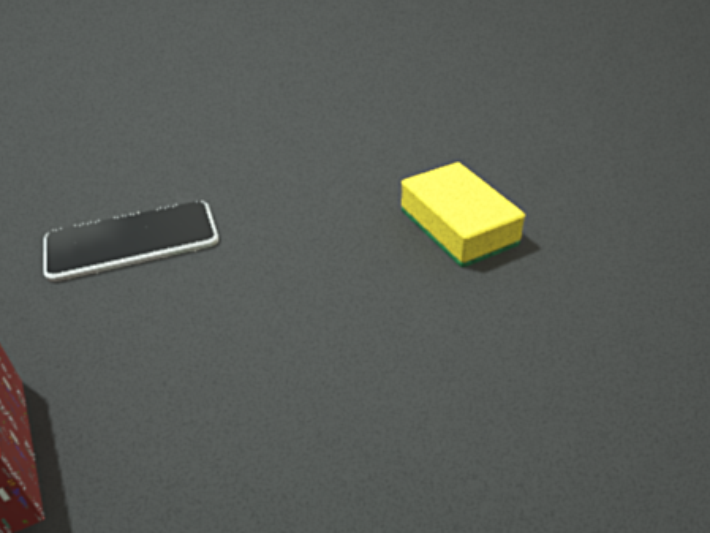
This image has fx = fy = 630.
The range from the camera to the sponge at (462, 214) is 23.8 in.
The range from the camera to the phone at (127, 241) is 25.1 in.
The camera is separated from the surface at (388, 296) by 22.7 in.
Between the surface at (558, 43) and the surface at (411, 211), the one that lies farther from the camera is the surface at (558, 43).
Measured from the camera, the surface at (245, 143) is 31.4 in away.
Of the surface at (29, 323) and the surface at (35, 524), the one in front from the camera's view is the surface at (35, 524).
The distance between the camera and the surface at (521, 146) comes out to 30.6 in.
